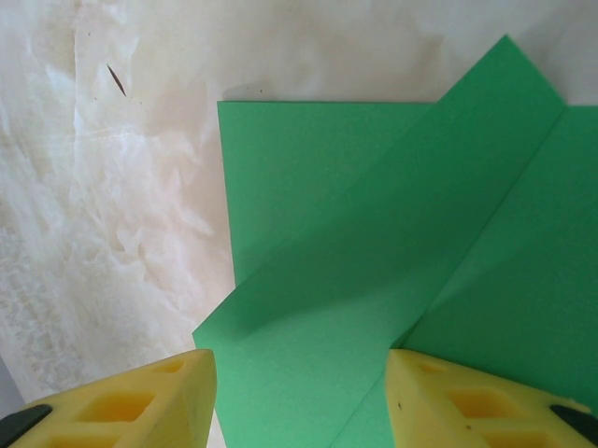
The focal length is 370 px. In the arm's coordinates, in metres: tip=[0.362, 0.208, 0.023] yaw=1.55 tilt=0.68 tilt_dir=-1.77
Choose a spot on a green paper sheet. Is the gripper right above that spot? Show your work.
Green paper sheet: pixel (291, 154)
Spot straight below the gripper: (329, 342)
Error right in the picture ≈ -0.012 m
Error up in the picture ≈ 0.051 m
Picture right, in the arm's axes = (cos(yaw), sin(yaw)) = (cos(1.55), sin(1.55)) = (0.021, 1.000)
Picture up, in the arm's axes = (-sin(yaw), cos(yaw)) = (-1.000, 0.021)
Move = error right × picture right + error up × picture up = -0.012 × (0.021, 1.000) + 0.051 × (-1.000, 0.021) = (-0.051, -0.011) m
New position = tip + move = (0.362, 0.208) + (-0.051, -0.011) = (0.311, 0.197) m
Distance to move = √((-0.051)² + (-0.011)²) = 0.052 m
Lined up (within 0.02 m)? 0.052 ≥ 0.02, so no
